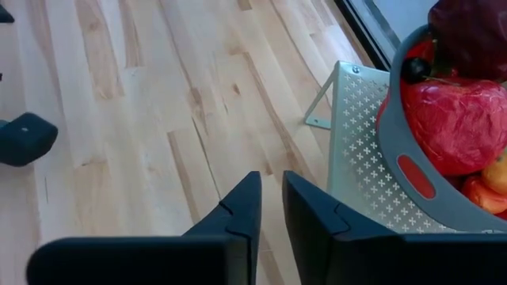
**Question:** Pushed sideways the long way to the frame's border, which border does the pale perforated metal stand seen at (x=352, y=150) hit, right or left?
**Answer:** left

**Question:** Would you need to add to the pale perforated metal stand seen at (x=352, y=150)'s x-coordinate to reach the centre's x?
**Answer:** no

